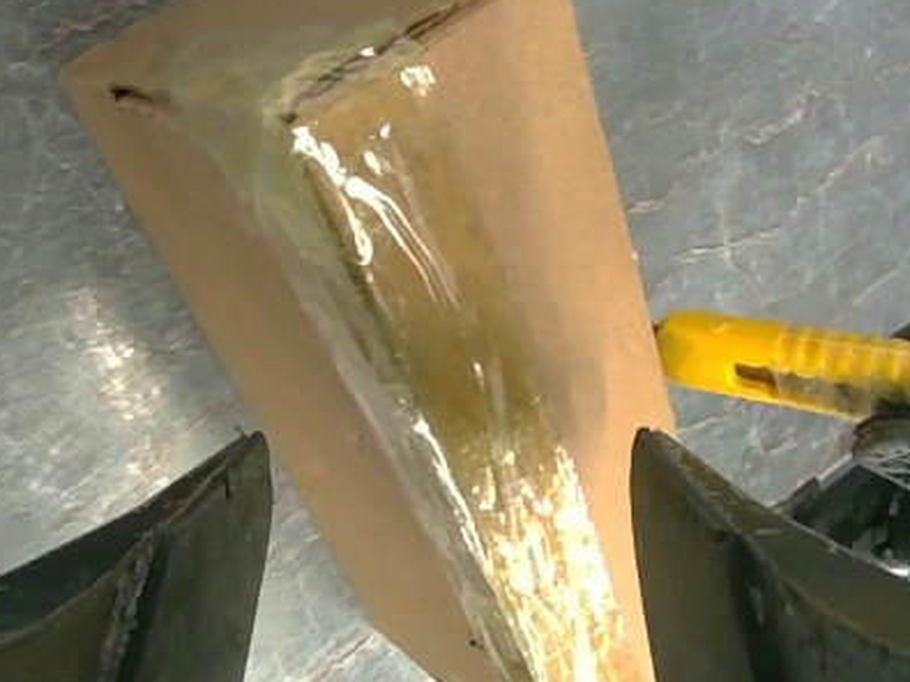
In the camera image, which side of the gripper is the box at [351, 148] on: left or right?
Left.

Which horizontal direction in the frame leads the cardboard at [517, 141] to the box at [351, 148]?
Left.

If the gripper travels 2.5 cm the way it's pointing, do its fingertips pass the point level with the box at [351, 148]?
Yes.

